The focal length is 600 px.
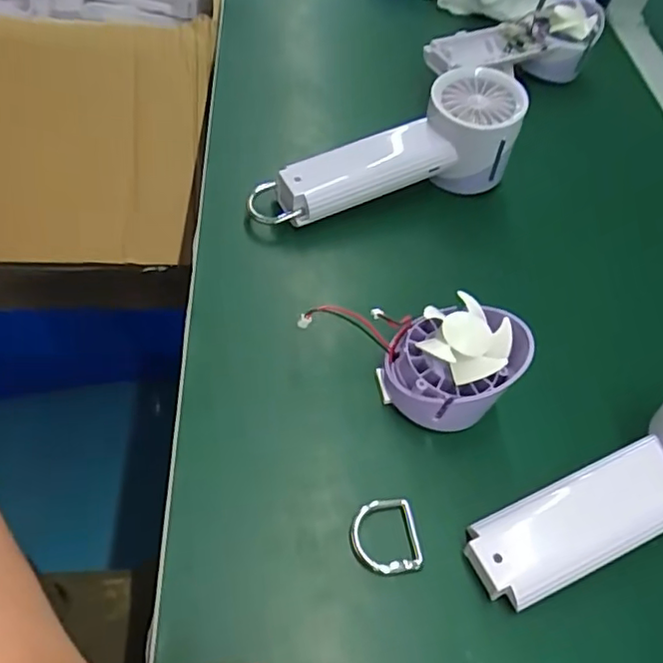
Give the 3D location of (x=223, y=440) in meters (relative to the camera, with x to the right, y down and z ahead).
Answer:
(-0.058, 0.058, 0.317)

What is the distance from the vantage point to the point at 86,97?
50.6 centimetres

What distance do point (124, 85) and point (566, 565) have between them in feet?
1.514

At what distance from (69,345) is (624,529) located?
758 mm

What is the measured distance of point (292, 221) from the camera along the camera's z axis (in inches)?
14.83

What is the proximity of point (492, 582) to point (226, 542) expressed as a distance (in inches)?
4.81

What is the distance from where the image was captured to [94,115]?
1.736 feet

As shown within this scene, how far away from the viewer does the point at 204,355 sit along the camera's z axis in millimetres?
338

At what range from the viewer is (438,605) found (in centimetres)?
26.6

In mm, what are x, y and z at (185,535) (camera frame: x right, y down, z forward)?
(-69, 97, 282)

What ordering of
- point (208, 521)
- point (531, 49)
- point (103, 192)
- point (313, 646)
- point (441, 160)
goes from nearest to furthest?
point (313, 646), point (208, 521), point (441, 160), point (531, 49), point (103, 192)

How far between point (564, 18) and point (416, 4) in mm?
167

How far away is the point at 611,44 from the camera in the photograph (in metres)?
0.518

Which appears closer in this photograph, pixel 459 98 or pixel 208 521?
pixel 208 521

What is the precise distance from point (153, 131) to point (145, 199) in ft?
0.365

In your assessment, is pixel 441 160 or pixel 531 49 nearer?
pixel 441 160

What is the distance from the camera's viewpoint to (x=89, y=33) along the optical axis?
0.463 m

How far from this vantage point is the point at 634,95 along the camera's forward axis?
20.65 inches

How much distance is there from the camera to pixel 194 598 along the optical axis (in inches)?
10.23

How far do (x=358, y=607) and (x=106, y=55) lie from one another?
0.430 m

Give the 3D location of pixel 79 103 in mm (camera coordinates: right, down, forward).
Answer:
(-218, -197, 514)

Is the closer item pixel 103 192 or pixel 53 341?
pixel 103 192

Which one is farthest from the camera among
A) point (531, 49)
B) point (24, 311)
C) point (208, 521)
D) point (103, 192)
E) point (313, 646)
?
point (24, 311)
